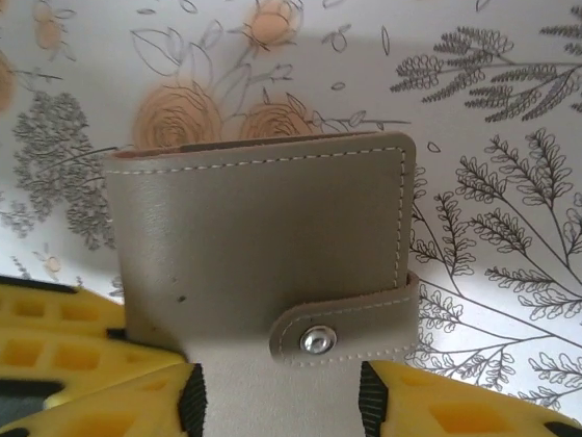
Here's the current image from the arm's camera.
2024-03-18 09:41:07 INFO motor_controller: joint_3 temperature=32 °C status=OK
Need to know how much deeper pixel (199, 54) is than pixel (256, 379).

About 0.037 meters.

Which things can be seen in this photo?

A wallet with a snap fastening and parts of a yellow and black gripper are seen over a patterned surface.

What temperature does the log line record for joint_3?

32 °C

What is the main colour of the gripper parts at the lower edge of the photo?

Yellow

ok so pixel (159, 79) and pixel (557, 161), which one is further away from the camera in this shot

Pixel (159, 79).

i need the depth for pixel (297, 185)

About 0.092 meters.

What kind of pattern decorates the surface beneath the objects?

A floral and leaf pattern

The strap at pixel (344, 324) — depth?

About 0.108 meters.

